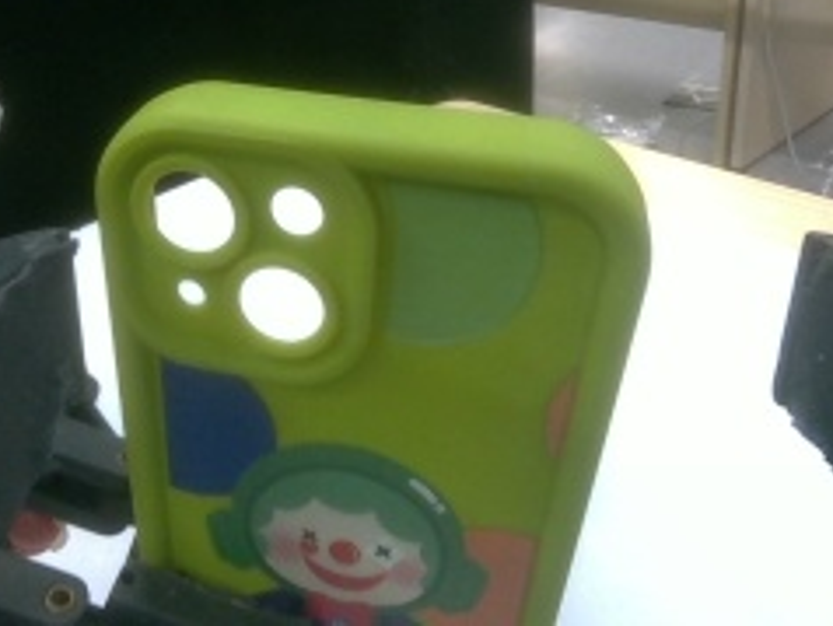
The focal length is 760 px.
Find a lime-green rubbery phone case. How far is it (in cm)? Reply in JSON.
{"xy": [379, 253], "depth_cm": 8.4}
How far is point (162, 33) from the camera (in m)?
1.155
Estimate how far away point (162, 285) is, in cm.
9.2
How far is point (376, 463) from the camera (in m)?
0.099
